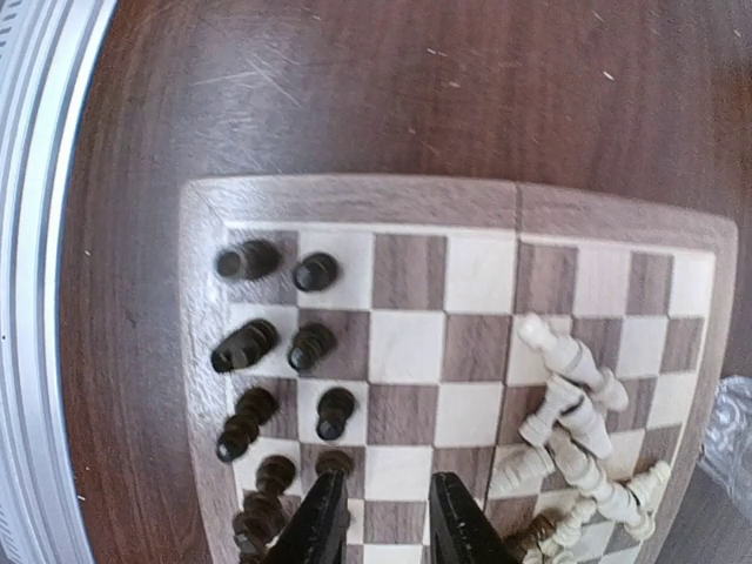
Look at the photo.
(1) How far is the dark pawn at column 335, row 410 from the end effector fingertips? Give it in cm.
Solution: 5.6 cm
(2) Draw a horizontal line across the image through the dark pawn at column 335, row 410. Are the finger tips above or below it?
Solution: below
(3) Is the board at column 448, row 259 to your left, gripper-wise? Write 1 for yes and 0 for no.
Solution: 0
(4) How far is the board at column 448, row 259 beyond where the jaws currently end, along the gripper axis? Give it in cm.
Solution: 8.4 cm
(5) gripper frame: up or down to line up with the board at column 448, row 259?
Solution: up
